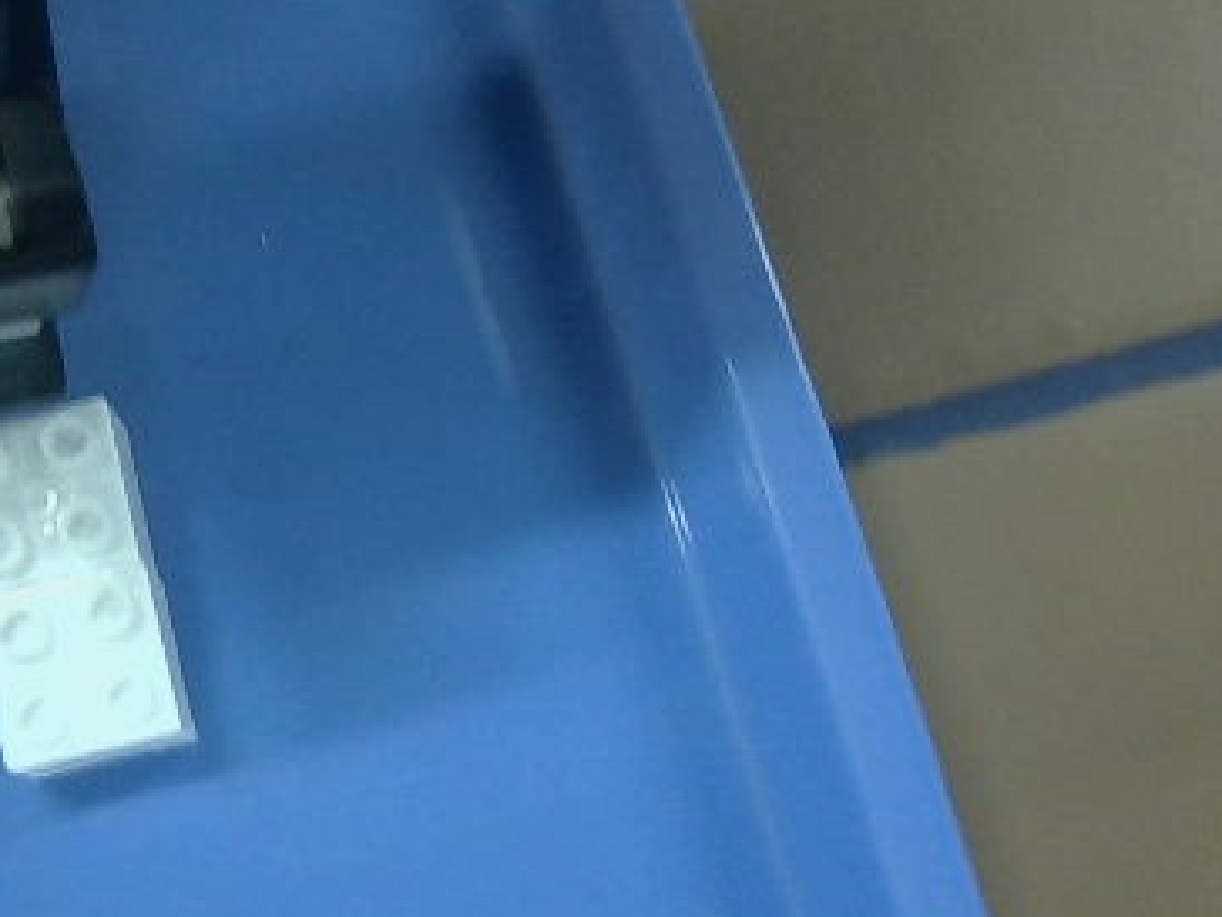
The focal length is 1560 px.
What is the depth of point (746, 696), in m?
0.288
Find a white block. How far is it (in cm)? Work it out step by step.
Pixel: (62, 579)
Edge pixels: (24, 413), (101, 757)
Size in the image = √((101 - 24)² + (757 - 413)²) = 353 px
Physical size ≈ 6.4 cm
Distance from the camera = focal length × physical size / size in the image = 1560 × 6.4 / 353 = 28.3 cm
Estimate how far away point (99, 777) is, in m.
0.294
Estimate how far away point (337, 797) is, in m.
0.292
